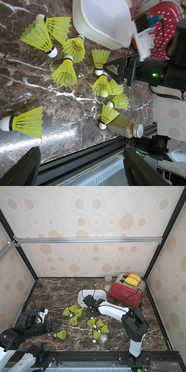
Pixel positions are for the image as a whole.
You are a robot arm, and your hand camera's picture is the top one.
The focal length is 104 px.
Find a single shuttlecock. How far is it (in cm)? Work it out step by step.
Position in the image: (27, 122)
Opposite edges: (1, 120), (42, 122)
Span in the image = √((42 − 1)² + (122 − 120)²) = 41 px
True span ≈ 7.8 cm
Depth = focal length × true span ÷ span in the image = 104 × 7.8 ÷ 41 = 19.8 cm
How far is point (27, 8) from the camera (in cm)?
24.3
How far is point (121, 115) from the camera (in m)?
0.47
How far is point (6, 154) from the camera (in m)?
0.21
